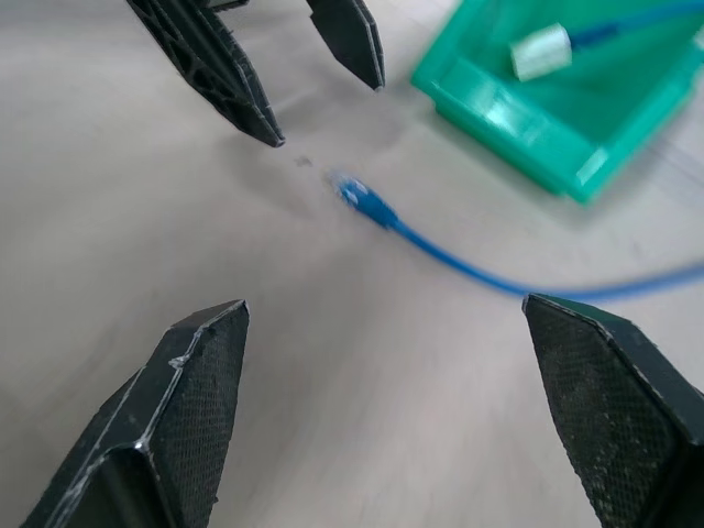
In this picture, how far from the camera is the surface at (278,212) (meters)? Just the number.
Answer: 0.203
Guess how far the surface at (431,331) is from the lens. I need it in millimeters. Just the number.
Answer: 185
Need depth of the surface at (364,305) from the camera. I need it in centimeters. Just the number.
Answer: 18.6
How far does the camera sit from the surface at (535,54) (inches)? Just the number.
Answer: 10.8
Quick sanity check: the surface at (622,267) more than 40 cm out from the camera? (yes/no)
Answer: No
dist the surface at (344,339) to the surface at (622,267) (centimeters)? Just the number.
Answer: 15.1
